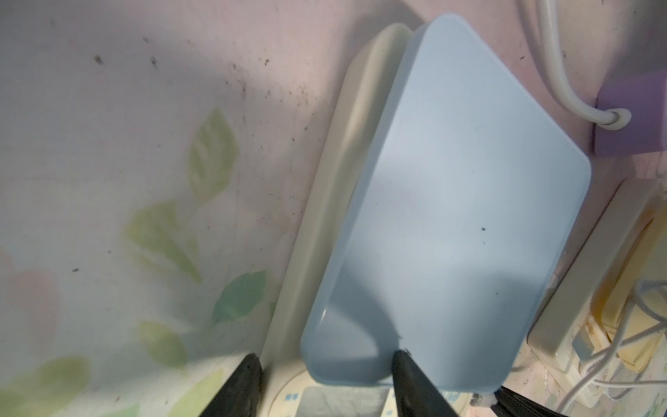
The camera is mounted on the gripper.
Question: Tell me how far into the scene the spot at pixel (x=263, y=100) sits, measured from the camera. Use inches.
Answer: About 3.4 inches.

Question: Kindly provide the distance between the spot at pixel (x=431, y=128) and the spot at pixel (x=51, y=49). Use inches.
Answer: Around 4.6 inches.

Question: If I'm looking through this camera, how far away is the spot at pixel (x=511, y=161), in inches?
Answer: Estimated at 3.9 inches.

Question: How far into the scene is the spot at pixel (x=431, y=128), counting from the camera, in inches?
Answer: About 3.3 inches from the camera.

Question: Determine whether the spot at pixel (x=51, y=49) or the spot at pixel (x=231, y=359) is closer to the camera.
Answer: That's the spot at pixel (x=51, y=49).

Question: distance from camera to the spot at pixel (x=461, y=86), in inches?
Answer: Around 3.3 inches.

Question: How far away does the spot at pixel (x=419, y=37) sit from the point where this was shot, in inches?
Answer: 3.1 inches from the camera.

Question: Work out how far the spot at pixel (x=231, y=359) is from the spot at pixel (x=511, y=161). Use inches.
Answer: roughly 5.7 inches

